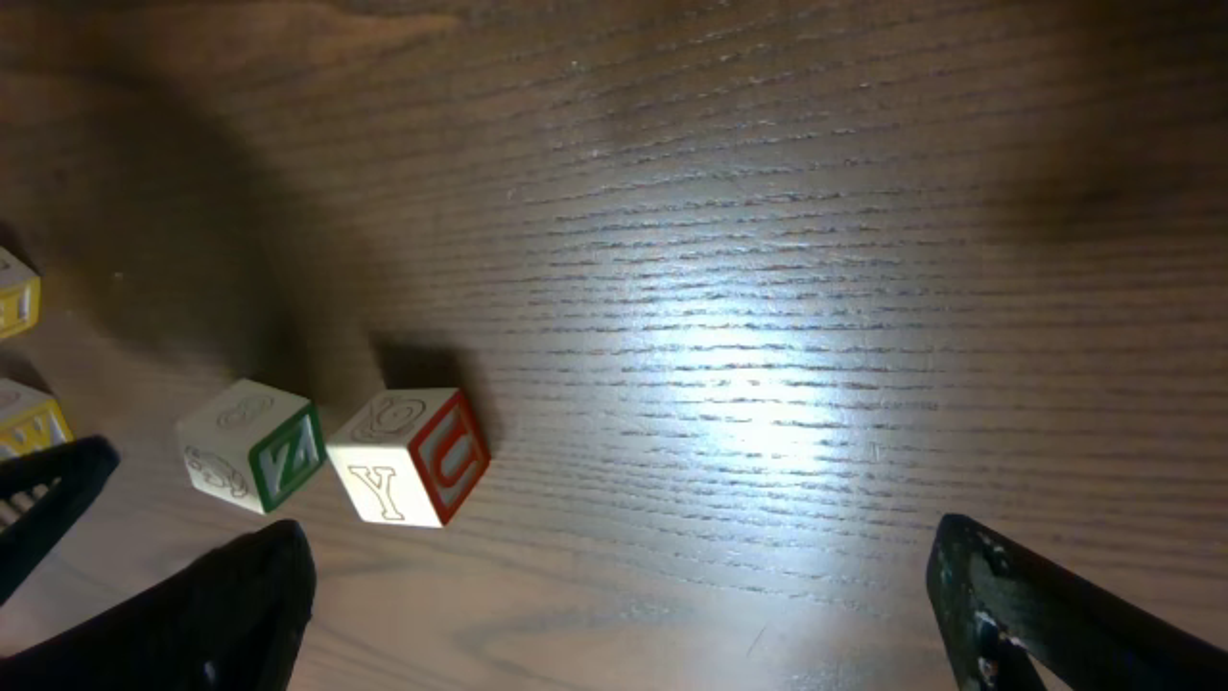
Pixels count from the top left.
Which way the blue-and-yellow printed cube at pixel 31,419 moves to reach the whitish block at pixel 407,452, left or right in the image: right.
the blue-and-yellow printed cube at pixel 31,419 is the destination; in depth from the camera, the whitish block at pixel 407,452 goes farther
